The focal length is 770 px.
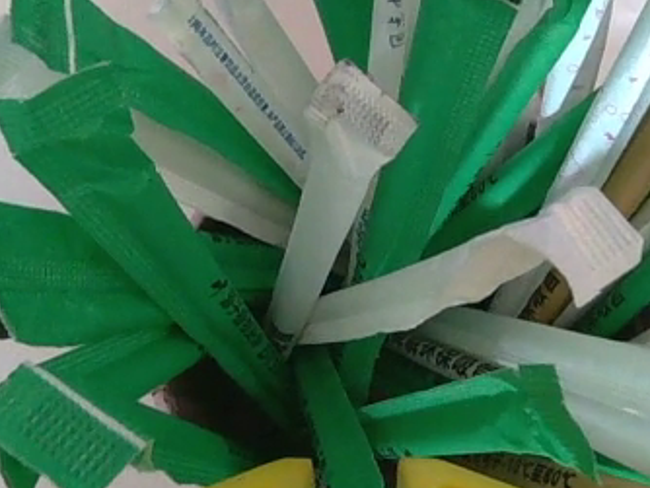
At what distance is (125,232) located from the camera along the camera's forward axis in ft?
0.354

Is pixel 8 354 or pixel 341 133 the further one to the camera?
pixel 8 354

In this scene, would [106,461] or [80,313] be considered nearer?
[106,461]

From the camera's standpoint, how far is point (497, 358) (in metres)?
0.138

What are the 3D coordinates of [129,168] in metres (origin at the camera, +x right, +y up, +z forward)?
(-0.025, 0.010, 0.100)

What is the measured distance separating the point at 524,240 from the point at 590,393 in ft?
0.126

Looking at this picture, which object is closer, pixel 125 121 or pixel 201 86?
pixel 125 121

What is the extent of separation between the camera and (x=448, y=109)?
11.0 cm

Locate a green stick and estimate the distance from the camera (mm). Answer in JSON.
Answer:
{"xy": [347, 467], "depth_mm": 130}

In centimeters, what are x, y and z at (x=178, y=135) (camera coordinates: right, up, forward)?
(-2.3, 1.7, 11.9)

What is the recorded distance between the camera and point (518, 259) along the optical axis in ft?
0.332

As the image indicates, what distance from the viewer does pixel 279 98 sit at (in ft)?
0.411

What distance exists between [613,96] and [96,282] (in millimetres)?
84

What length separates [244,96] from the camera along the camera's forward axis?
0.122 meters

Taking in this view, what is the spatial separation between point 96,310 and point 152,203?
0.070ft

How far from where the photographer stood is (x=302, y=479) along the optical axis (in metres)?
0.086

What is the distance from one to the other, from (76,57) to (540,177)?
0.090 meters

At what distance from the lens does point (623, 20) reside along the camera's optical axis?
28.2 centimetres
